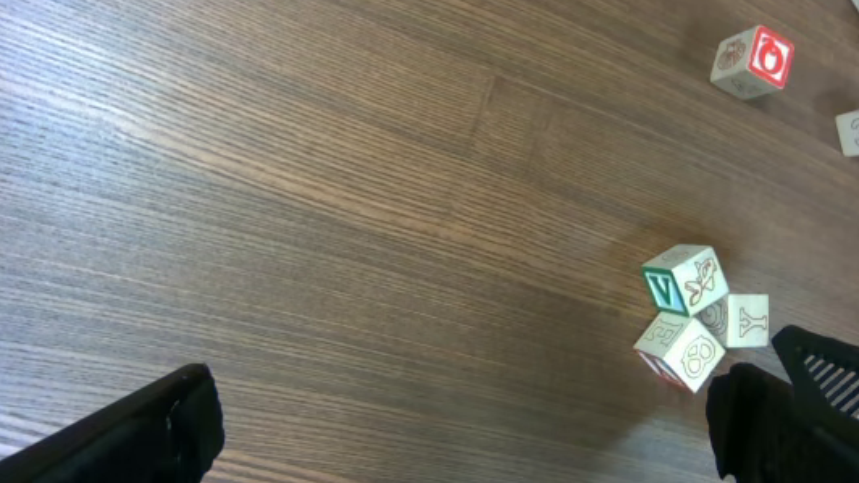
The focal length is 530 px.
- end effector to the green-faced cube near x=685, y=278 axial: 16.7 cm
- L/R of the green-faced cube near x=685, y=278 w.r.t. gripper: right
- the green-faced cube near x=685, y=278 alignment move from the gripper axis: 11.6 cm right, 8.8 cm down
